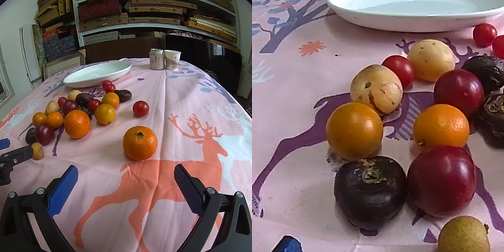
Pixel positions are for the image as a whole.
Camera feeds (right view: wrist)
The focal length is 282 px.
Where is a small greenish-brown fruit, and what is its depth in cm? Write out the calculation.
Location: (463, 245)
Opposite edges: (436, 245), (489, 245)
Size in pixels = 489 - 436 = 53 px
Real size ≈ 2.6 cm
Depth = focal length * real size / size in pixels = 282 * 2.6 / 53 = 13.8 cm
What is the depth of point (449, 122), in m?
0.173
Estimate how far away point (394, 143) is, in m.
0.201
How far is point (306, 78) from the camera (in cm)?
25.0
